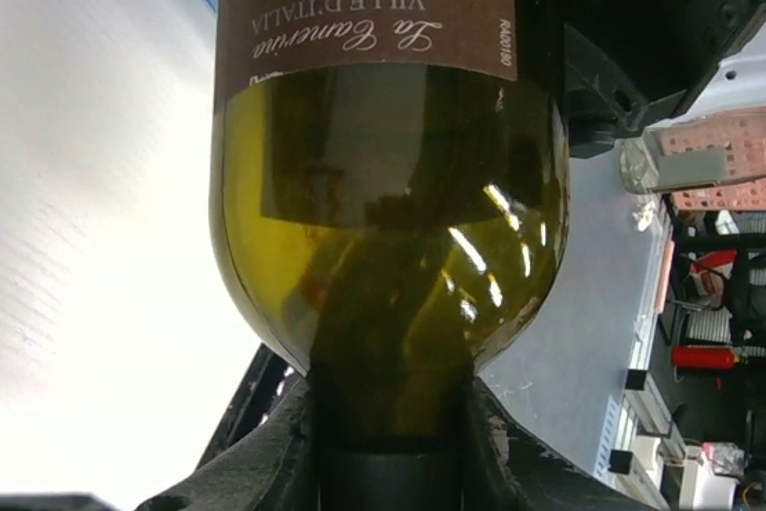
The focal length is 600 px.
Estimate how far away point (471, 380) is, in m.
0.12
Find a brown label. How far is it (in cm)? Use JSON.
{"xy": [307, 20], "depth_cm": 10.2}
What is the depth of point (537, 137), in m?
0.11
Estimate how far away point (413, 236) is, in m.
0.10
